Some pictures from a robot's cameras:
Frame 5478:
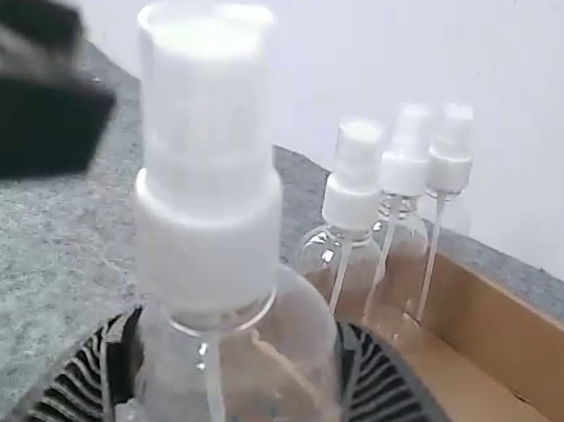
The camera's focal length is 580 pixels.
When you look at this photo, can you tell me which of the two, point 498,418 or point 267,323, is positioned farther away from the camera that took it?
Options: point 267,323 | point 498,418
point 498,418
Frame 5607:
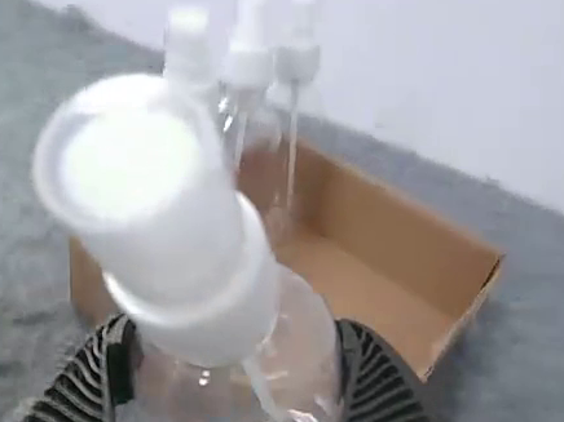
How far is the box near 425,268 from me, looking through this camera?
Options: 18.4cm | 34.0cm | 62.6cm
34.0cm
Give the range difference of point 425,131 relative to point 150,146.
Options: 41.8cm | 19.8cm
41.8cm
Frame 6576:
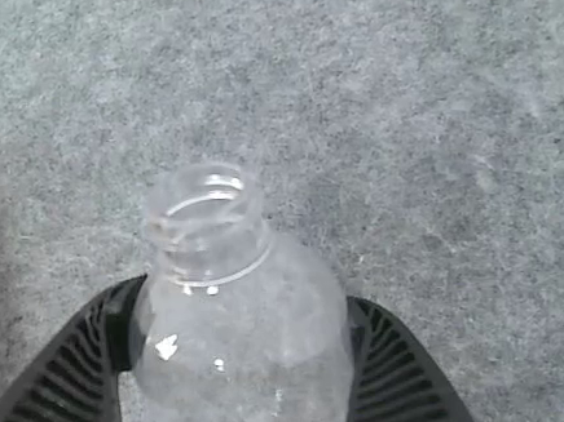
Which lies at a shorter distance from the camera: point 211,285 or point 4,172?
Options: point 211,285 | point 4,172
point 211,285
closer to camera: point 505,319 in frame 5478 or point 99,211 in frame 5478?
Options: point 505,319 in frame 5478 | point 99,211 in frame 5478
point 505,319 in frame 5478
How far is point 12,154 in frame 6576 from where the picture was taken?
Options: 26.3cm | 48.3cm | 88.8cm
26.3cm
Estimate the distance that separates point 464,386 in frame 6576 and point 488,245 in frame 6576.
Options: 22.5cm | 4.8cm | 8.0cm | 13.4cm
4.8cm
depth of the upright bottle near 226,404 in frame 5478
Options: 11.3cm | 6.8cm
11.3cm
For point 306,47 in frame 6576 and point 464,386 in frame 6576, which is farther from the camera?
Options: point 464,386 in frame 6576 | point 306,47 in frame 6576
point 306,47 in frame 6576
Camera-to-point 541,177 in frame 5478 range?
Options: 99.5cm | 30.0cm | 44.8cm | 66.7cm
44.8cm
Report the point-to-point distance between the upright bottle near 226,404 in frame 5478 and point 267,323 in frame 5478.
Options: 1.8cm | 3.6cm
1.8cm
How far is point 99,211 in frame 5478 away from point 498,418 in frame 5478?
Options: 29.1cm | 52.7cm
29.1cm
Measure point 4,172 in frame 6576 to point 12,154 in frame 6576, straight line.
0.9cm
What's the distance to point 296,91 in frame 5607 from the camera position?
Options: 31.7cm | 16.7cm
31.7cm
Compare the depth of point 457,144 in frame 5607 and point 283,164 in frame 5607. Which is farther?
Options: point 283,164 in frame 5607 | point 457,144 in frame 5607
point 457,144 in frame 5607
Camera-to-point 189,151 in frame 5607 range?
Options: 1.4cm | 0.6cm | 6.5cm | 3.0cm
6.5cm
